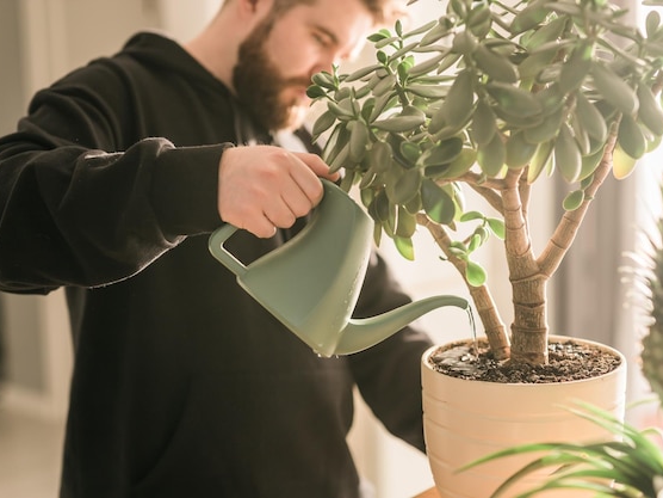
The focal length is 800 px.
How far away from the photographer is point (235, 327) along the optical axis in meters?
1.31

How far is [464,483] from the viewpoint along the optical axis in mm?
790

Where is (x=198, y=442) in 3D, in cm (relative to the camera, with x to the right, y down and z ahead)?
(-21, 31, 128)

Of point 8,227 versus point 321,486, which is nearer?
point 8,227

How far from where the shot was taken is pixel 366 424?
2.16 m

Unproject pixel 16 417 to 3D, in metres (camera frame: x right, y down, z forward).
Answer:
(-1.57, 0.83, 4.01)

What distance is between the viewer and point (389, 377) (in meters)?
1.33

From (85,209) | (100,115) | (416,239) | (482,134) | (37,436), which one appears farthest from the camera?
(37,436)

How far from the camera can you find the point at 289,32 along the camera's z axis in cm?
147

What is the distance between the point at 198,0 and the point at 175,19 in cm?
9

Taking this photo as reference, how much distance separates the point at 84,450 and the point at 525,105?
3.14 feet

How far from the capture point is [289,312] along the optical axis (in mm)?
728

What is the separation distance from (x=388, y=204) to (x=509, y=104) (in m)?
0.17

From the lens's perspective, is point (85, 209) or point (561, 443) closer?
point (561, 443)

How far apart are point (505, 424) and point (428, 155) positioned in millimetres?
263

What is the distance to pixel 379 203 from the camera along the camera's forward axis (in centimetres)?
79

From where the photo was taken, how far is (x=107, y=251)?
89 centimetres

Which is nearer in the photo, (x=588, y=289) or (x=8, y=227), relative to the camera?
(x=8, y=227)

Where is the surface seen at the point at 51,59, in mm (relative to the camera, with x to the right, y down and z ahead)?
(-1258, -853, 3631)

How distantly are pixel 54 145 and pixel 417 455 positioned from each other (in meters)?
1.48

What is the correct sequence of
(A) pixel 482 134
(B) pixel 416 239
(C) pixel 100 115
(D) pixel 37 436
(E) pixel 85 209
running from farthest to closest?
(D) pixel 37 436
(B) pixel 416 239
(C) pixel 100 115
(E) pixel 85 209
(A) pixel 482 134

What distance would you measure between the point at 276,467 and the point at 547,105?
0.87 m

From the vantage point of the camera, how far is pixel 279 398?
4.38ft
